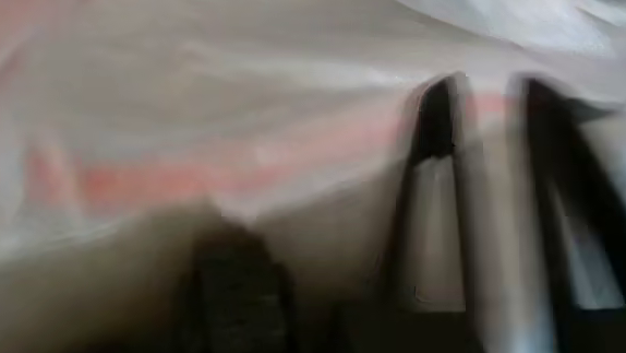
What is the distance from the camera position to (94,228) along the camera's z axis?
55.3cm

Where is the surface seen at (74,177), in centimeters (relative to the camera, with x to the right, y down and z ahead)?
(-16.0, -0.1, 52.1)

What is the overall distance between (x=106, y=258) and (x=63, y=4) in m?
0.205

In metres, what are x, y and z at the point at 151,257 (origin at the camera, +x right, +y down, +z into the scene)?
(-0.121, 0.061, 0.580)

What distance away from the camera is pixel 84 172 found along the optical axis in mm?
519

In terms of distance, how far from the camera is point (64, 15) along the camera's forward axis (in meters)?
0.451

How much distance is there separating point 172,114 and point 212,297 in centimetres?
12.7

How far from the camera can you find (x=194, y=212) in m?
0.563

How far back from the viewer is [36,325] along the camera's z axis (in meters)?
0.594

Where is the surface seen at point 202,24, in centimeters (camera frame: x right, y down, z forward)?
(-6.9, -9.7, 46.3)

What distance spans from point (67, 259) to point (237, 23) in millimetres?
228

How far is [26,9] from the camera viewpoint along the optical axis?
17.67 inches

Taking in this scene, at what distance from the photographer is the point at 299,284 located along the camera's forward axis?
0.633 metres

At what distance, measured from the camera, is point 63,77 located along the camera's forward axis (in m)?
0.475

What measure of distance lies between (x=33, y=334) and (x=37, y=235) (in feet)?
0.320

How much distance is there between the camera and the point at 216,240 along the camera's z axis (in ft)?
1.912
